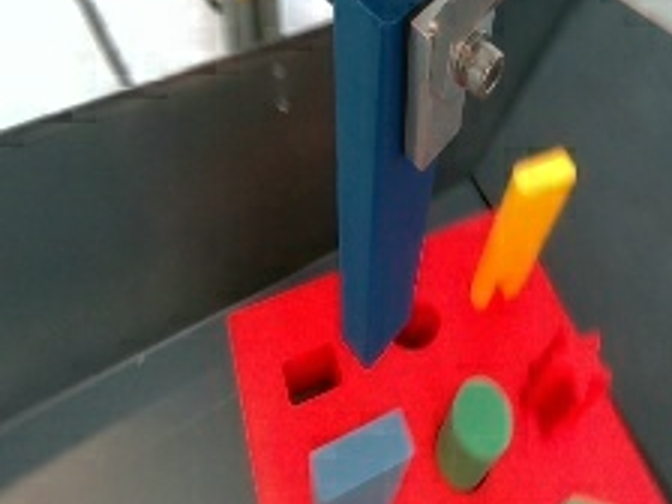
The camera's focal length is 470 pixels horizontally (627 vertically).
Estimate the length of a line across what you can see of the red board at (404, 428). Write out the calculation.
Physical size ≈ 21.1 cm
Edge pixels: (253, 455), (608, 394)
Apparent size = sqrt((608 - 253)^2 + (455 - 394)^2) = 360 px
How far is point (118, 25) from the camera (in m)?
0.34
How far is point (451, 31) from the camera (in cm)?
12.3
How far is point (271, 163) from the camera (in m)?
0.34
